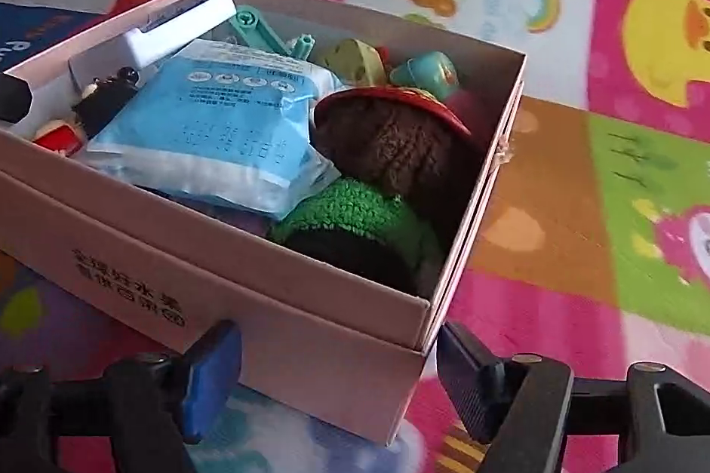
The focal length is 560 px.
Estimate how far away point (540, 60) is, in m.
0.403
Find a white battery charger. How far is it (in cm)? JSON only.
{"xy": [178, 29], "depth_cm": 24.8}
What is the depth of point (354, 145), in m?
0.206
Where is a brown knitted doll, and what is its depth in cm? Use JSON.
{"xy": [397, 142], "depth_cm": 20.5}
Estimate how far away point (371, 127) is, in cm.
20.9
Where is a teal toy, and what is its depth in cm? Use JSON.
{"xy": [434, 74], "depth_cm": 27.3}
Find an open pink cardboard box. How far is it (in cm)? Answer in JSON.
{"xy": [253, 293], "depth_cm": 13.8}
